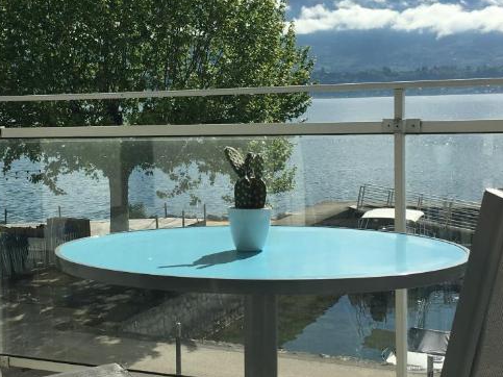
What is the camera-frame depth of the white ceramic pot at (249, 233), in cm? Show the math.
Edges: (249, 208), (249, 253)
Physical span parallel to the image plane ~ 9.2 cm
Span in the image = 253 - 208 = 45 px
Focal length ~ 870 px
Depth = focal length * physical span / span in the image = 870 * 9.2 / 45 = 177.9 cm
